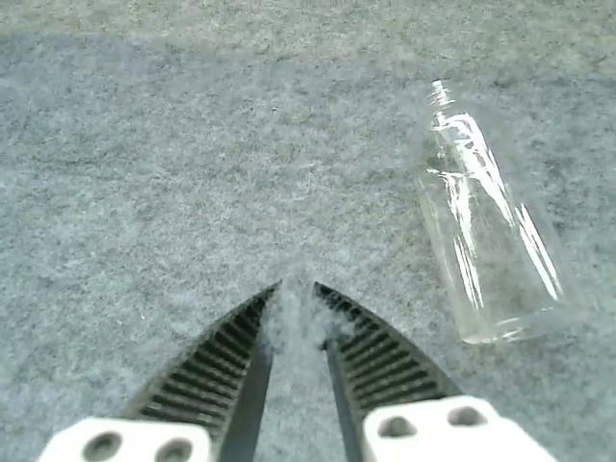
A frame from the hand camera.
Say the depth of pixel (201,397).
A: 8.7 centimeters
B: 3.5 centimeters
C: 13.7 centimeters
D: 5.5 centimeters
A
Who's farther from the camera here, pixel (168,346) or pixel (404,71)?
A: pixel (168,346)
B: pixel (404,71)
B
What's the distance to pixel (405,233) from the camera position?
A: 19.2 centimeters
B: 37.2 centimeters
A
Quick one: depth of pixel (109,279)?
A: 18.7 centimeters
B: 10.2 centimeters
A
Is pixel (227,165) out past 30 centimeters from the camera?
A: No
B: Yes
A
